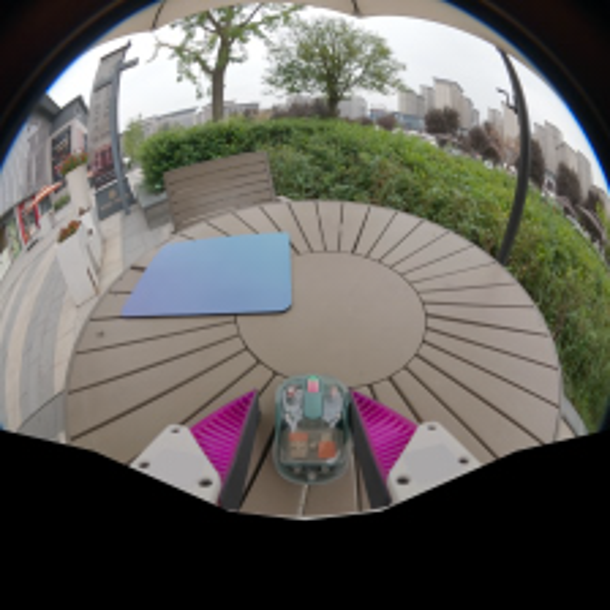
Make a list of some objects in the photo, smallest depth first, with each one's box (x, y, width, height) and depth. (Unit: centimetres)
1. blue mouse pad: [123, 234, 168, 82]; 33.8 cm
2. brown slatted chair: [163, 152, 112, 79]; 86.8 cm
3. green tree: [376, 114, 22, 17]; 384.5 cm

